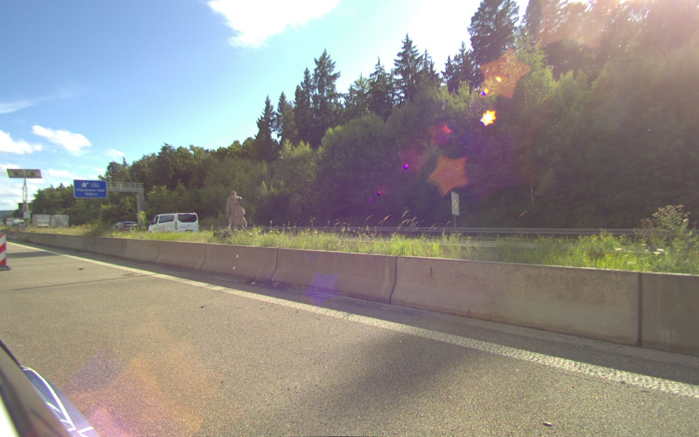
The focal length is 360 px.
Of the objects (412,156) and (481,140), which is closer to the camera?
(481,140)

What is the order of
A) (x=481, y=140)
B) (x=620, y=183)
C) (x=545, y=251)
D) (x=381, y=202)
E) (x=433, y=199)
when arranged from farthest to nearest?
(x=381, y=202), (x=433, y=199), (x=481, y=140), (x=620, y=183), (x=545, y=251)

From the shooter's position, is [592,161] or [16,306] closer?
[16,306]

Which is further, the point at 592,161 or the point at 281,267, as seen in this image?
the point at 592,161

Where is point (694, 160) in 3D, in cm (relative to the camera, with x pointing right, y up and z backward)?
(1801, 285, -1869)

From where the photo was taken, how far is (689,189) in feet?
61.9

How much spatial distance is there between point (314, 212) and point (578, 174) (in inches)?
986

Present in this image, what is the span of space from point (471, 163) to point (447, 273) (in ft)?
75.4

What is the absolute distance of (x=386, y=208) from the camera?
1278 inches

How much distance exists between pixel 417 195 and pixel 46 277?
25.1 m

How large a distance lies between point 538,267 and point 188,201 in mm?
62797

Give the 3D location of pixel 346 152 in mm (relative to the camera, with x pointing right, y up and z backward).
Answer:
(178, 5915, -34343)

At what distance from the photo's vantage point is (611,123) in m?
20.9

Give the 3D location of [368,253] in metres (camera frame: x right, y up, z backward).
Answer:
(0.50, -0.72, -7.48)

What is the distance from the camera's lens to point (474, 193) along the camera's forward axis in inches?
1065

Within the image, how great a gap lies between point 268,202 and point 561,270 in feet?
144

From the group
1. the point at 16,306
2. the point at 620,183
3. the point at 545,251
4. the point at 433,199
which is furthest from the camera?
the point at 433,199

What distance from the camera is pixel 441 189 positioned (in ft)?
110

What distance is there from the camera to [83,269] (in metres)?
12.1

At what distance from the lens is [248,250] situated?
9.81 meters

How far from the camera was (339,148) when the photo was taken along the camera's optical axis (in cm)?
3469

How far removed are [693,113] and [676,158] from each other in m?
2.83

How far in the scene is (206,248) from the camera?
11400 millimetres
